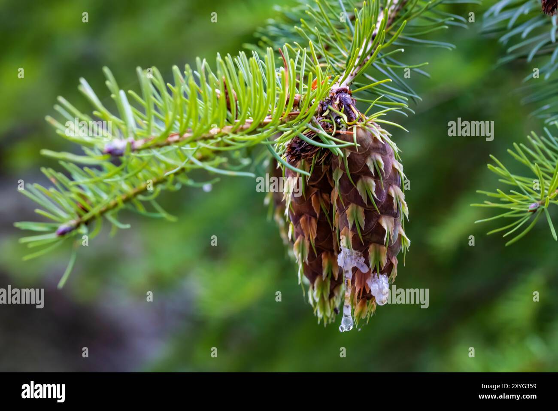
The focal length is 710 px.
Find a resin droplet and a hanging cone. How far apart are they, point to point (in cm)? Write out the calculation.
Resin droplet: pixel (347, 267), depth ≈ 24.3 cm
Hanging cone: pixel (368, 217), depth ≈ 24.1 cm
Offset across the image ≈ 1.9 cm
Depth offset = 24.3 - 24.1 = 0.2 cm
Distance = √(offset across the image² + depth offset²) = √(1.9² + 0.2²) = 1.9 cm
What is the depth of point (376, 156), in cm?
23.9
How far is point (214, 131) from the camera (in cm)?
23.1
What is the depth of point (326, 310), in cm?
26.6
